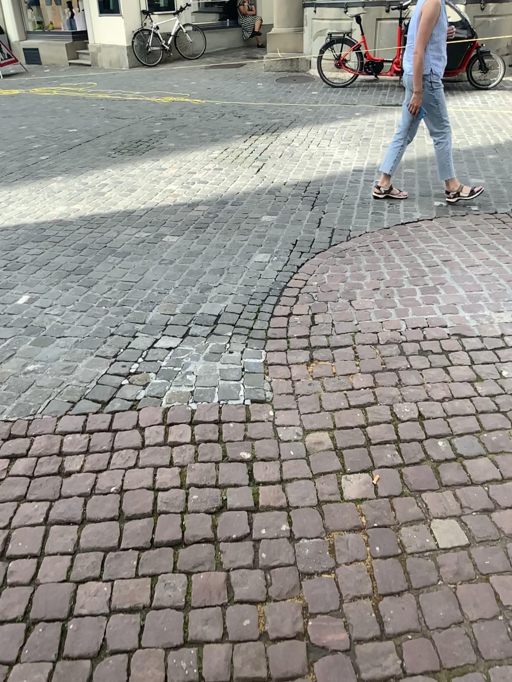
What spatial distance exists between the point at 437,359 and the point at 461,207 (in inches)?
80.5

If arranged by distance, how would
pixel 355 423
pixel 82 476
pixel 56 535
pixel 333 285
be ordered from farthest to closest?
pixel 333 285
pixel 355 423
pixel 82 476
pixel 56 535

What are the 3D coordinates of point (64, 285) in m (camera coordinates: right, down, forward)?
(-1.10, -0.28, 3.27)

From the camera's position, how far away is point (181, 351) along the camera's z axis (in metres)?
2.63

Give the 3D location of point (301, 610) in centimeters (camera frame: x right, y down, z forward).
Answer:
(13, 75, 153)

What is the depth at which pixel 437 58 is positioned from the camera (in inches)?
149

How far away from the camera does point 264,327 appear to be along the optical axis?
281 centimetres

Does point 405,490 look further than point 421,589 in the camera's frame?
Yes

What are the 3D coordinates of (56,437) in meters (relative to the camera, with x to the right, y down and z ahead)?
(-0.76, 0.40, 2.17)

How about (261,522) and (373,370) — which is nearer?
(261,522)

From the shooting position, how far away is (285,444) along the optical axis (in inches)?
82.4

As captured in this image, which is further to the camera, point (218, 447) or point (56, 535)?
point (218, 447)

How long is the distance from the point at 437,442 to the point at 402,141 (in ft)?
9.36

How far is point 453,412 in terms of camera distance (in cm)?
216

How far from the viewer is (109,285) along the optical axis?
326 cm

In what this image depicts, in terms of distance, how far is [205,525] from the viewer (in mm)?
1789

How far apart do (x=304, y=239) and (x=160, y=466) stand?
215 cm

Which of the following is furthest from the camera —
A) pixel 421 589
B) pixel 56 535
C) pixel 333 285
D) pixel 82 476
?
pixel 333 285

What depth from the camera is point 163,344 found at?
270cm

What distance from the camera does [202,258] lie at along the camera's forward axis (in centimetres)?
353

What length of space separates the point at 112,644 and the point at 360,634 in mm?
640

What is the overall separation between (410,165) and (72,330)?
3.44 metres

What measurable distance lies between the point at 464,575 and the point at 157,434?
1156 mm
